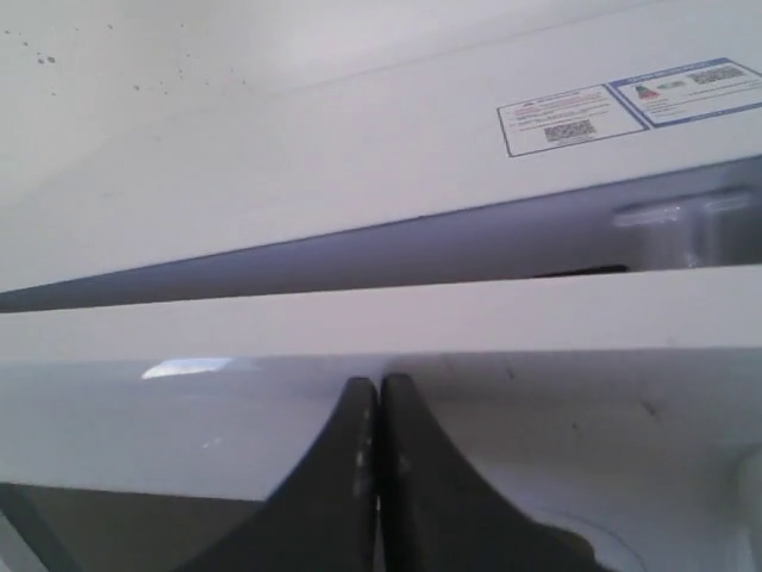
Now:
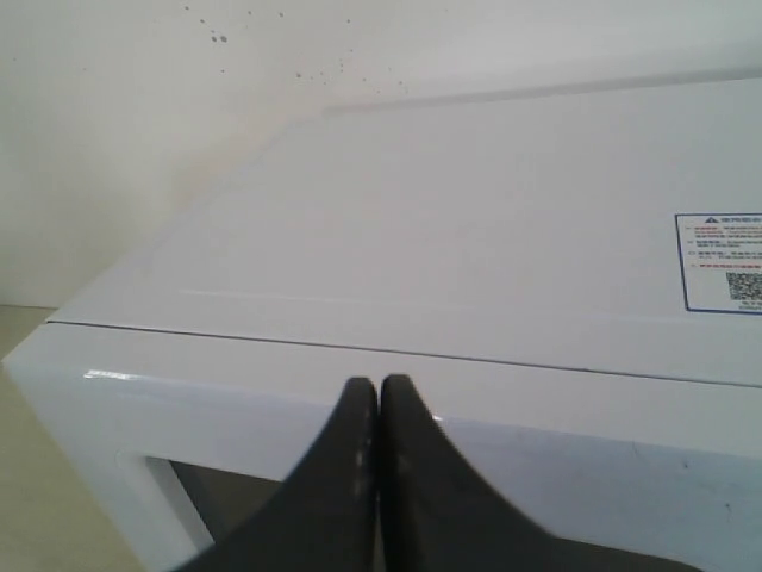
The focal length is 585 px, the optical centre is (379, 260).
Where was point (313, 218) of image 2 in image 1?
[153, 186]
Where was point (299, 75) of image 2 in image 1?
[138, 88]
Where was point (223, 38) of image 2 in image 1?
[50, 59]
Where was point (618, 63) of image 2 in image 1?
[444, 37]
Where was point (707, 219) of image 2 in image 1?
[525, 104]
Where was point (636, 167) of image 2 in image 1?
[463, 91]
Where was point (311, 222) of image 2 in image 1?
[150, 189]
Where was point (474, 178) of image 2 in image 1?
[317, 128]
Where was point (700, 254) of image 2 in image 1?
[520, 124]
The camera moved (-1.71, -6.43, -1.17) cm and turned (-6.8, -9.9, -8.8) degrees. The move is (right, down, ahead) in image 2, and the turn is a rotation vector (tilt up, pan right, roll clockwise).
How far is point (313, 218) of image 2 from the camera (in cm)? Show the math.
Match in image 1: (153, 186)
Lens distortion: small
Without the rotation = (153, 186) rotated by (6.8, 9.9, 8.8) degrees = (277, 94)
Parallax in y = 94 - 218 = -124 px
Pixels from centre = 94 - 260 = -166 px
Depth = (focal length · move down - pixels from centre · move ahead) / parallax = (585 · (-6.43) - (-166) · (-1.17)) / (-124) = (-3761.55 - 194.22) / (-124) = -3955.77 / (-124) = 31.9 cm
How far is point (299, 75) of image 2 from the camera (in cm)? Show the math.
Match in image 1: (138, 88)
Lens distortion: small
Without the rotation = (138, 88) rotated by (6.8, 9.9, 8.8) degrees = (275, -7)
Parallax in y = -7 - 75 = -82 px
Pixels from centre = -7 - 260 = -267 px
Depth = (focal length · move down - pixels from centre · move ahead) / parallax = (585 · (-6.43) - (-267) · (-1.17)) / (-82) = (-3761.55 - 312.39) / (-82) = -4073.94 / (-82) = 49.7 cm
